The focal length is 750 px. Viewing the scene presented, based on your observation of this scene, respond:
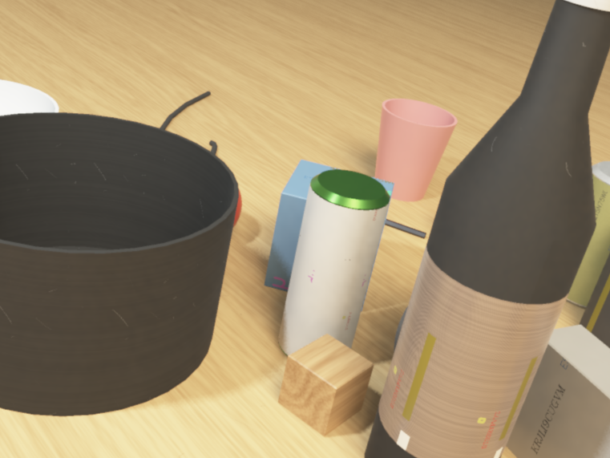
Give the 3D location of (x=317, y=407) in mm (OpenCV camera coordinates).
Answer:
(8, 110, 464)

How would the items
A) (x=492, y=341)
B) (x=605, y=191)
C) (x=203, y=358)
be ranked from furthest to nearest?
(x=605, y=191)
(x=203, y=358)
(x=492, y=341)

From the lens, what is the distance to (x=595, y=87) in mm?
336

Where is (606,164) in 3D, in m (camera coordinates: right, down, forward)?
(0.265, -0.057, 0.656)

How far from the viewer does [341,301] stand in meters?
0.496

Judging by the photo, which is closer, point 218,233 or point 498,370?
point 498,370

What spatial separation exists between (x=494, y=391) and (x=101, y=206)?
346 millimetres

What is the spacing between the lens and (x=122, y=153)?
0.570 metres

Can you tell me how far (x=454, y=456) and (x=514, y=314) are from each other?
9.4 cm

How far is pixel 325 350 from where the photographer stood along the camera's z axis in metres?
0.481

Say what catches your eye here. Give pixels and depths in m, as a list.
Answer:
- can (333,258): 0.480 m
- cup (411,145): 0.770 m
- block (325,383): 0.454 m

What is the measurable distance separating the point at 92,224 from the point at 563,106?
39.0cm

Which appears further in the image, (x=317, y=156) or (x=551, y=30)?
(x=317, y=156)

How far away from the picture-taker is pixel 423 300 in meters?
0.385

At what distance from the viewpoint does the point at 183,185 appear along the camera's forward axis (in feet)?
1.842

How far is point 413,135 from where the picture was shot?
0.763 m

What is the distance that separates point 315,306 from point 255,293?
109 millimetres

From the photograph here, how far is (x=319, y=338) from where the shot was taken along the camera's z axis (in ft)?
1.611
